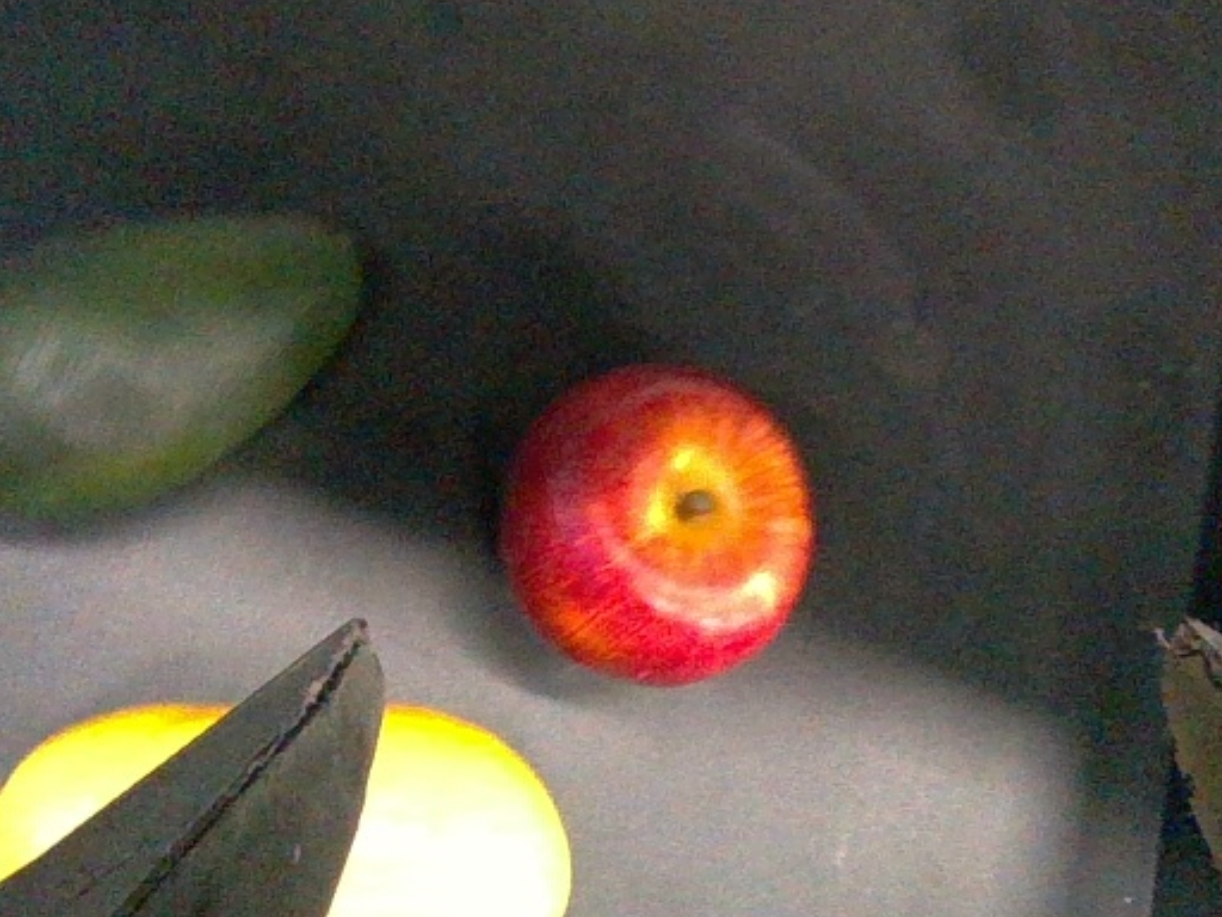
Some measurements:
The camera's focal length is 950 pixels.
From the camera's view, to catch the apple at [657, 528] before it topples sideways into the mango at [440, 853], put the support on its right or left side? left
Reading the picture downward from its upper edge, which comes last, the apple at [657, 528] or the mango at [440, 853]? the mango
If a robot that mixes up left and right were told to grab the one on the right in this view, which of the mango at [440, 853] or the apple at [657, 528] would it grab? the mango
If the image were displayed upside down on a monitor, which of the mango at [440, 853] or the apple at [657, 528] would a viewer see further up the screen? the mango
